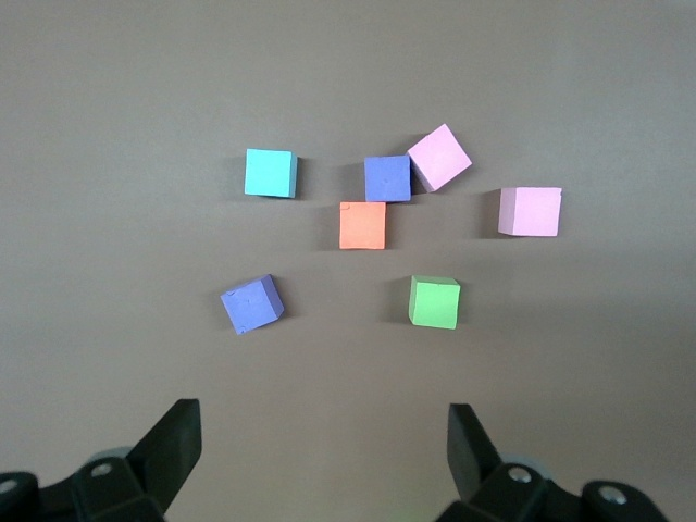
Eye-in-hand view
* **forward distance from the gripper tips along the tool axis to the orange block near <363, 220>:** 40 cm
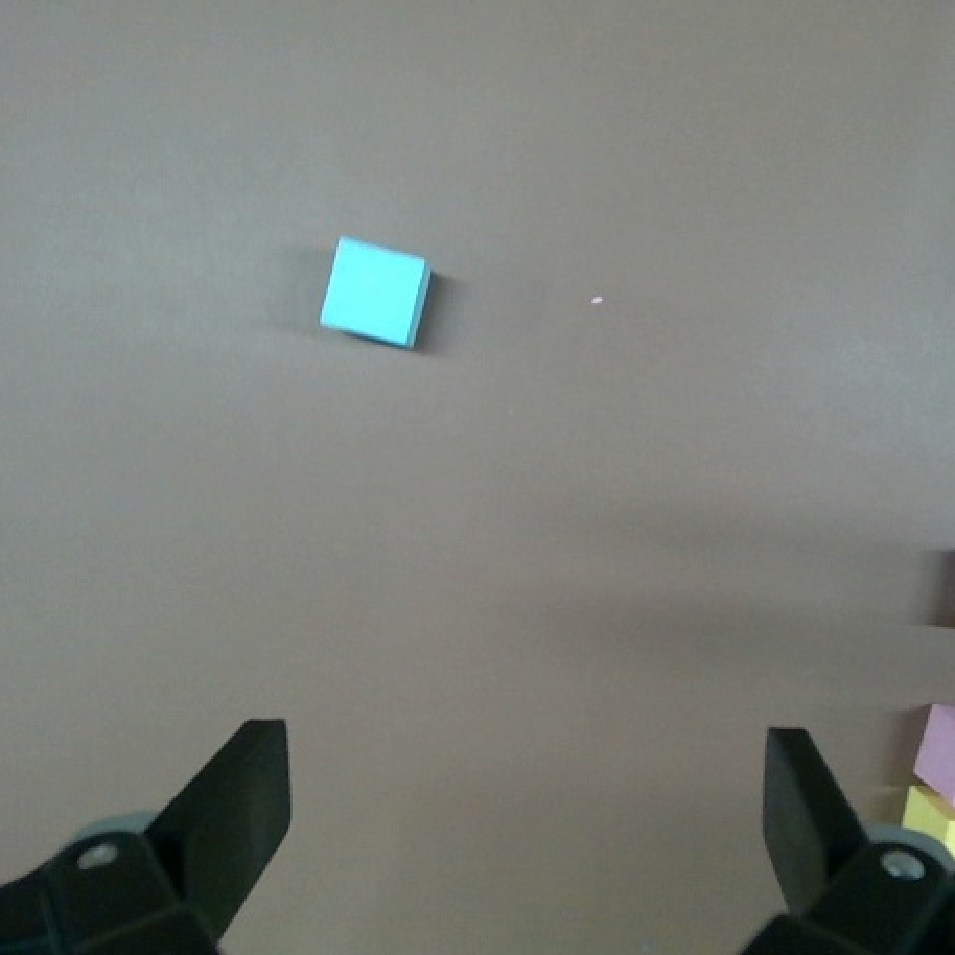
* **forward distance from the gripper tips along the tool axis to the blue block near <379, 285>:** 39 cm
